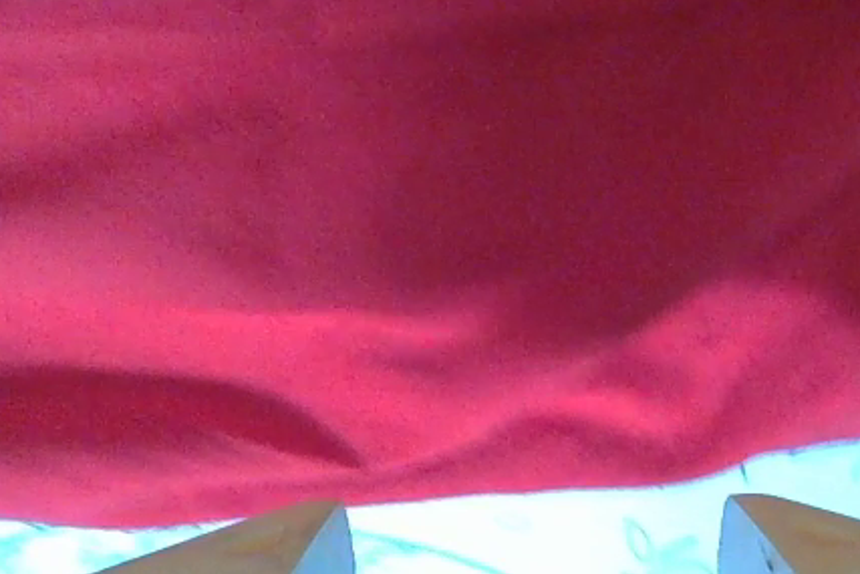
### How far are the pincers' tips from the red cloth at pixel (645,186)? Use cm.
5.6cm

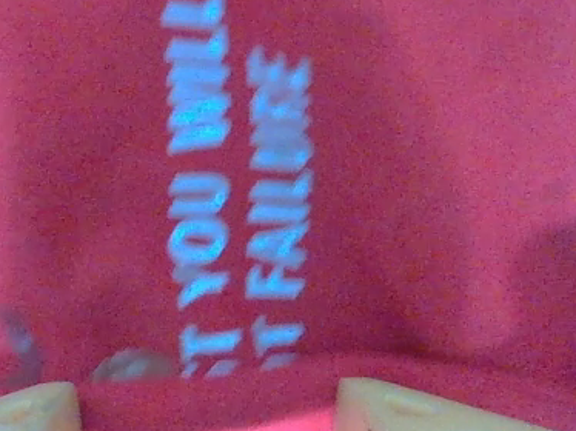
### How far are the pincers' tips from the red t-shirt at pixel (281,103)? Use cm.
4.8cm

